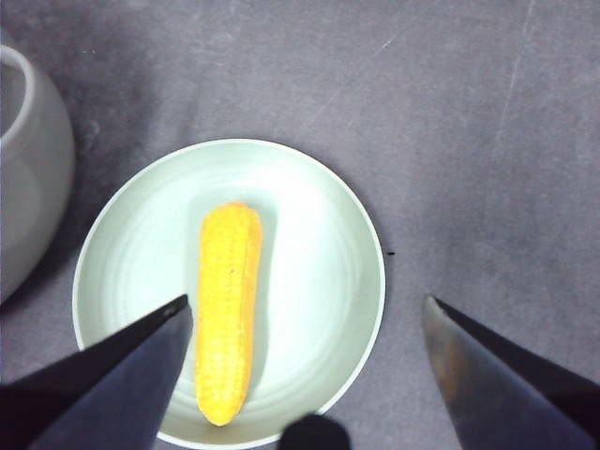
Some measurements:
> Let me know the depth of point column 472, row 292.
29.8 centimeters
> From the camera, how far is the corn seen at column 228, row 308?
25.5 centimeters
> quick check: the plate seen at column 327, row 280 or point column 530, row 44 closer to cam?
the plate seen at column 327, row 280
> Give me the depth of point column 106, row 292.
28.5 centimeters
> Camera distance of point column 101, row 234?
28.7 centimeters
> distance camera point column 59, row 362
8.7 centimeters
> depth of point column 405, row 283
30.1 centimeters
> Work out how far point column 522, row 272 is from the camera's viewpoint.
30.2 centimeters
